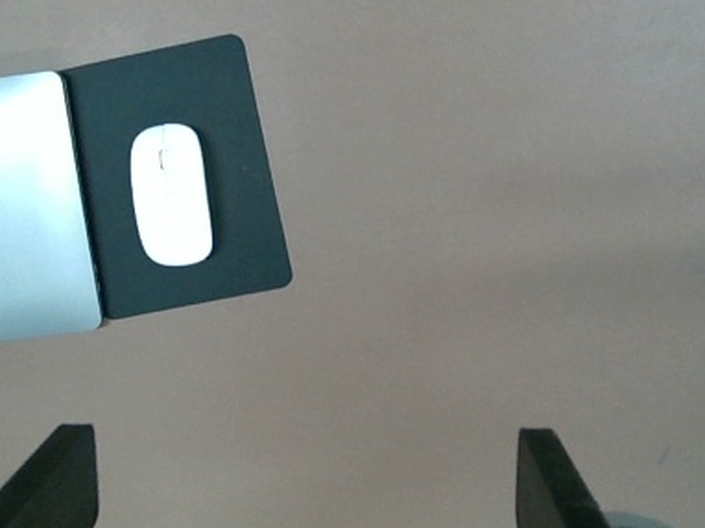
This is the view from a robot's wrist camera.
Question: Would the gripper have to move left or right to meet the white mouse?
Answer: left

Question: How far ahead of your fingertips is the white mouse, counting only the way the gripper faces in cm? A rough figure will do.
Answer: 41 cm

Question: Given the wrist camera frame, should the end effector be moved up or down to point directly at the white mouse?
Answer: up

